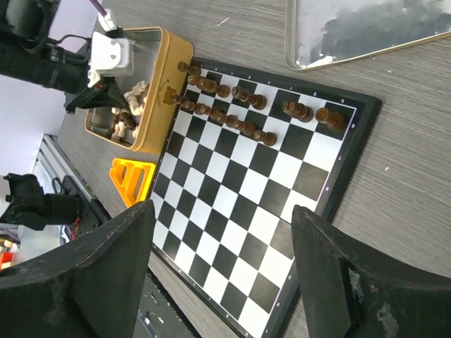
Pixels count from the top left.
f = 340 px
- the board at (231, 183) forward distance from tips along the gripper's axis (millimeters): 169
- side offset from the gripper to the board at (231, 183) (millimeters; positive means right): 7
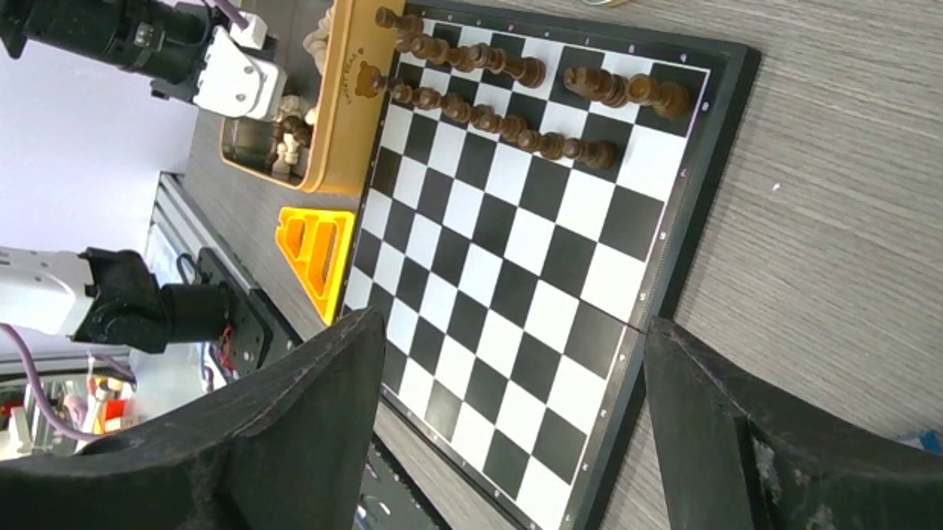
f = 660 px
- the board at (521, 256) forward distance from tips along the gripper's axis (millimeters): 162
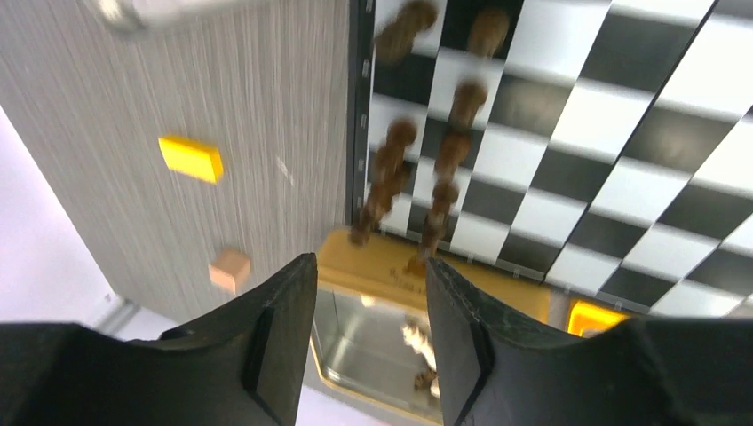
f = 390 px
- the corner square at (638, 44) forward distance from tips along the gripper's axis (millimeters): 67
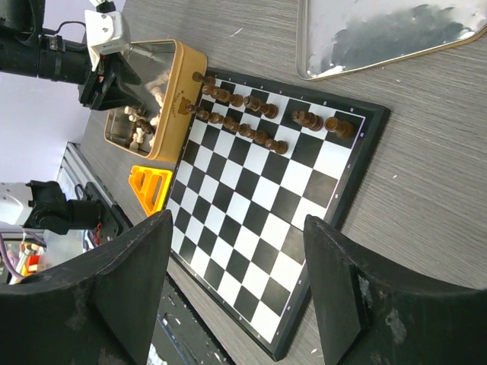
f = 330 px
- the board at (248, 190) forward distance from tips along the gripper's axis (millimeters): 167
